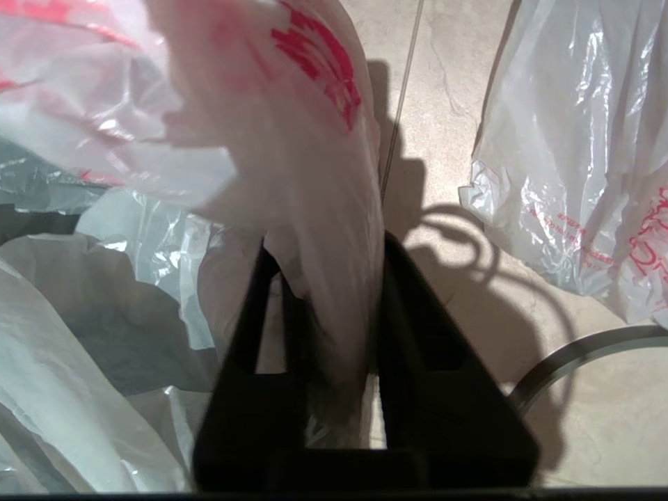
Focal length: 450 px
I want to know how far the point at [582, 380] is from the camera. Use centimeters. A rough figure will do. -> Depth: 41 cm.
Can you tell me whether the point at [489, 207] or the point at [637, 42] is closer to the camera? -> The point at [637, 42].
How far back from the lens is the point at [493, 56] (centimeters)? A rough figure will do. -> Looks like 34 cm.
How far back from the lens is the point at [611, 423] (centimeters)? A rough figure will do. -> The point at [611, 423] sits about 42 cm away.
What distance is the point at [616, 220] from the camera at (centimeters)? A rough figure will do. -> I'd say 31 cm.
